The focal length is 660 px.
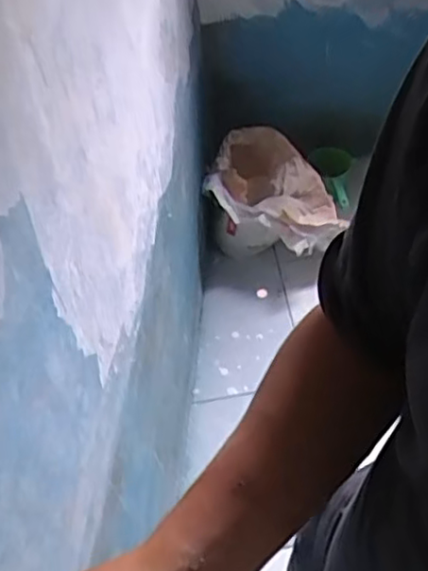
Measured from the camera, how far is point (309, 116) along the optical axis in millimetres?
1941

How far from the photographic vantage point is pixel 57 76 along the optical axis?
29.67 inches

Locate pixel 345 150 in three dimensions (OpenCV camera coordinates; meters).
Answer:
(0.408, -0.418, 2.039)

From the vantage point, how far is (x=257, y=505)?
1.364 feet

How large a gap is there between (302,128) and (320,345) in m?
1.585

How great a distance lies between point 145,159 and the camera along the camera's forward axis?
1.201 meters

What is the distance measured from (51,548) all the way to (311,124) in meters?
1.483

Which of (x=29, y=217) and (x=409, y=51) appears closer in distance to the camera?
(x=29, y=217)

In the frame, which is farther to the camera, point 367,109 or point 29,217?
point 367,109

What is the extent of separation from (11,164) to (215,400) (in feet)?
3.877

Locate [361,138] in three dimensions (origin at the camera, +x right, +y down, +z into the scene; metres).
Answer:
(0.453, -0.452, 2.016)

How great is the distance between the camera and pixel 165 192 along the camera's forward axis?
142.4cm

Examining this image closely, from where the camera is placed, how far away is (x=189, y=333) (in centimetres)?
164.7

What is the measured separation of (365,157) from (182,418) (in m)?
0.980

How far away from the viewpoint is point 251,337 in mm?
1828

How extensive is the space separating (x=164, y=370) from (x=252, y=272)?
592 mm

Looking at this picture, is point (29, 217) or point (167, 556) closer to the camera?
point (167, 556)

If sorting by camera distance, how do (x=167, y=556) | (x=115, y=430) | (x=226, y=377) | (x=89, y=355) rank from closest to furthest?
(x=167, y=556)
(x=89, y=355)
(x=115, y=430)
(x=226, y=377)

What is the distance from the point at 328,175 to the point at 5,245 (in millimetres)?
1559

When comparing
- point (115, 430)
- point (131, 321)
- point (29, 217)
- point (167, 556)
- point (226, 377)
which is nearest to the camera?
point (167, 556)

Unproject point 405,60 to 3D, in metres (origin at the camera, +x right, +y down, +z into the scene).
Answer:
(0.541, -0.636, 1.840)

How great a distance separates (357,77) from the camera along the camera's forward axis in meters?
1.875

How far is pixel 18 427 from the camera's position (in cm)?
67.6
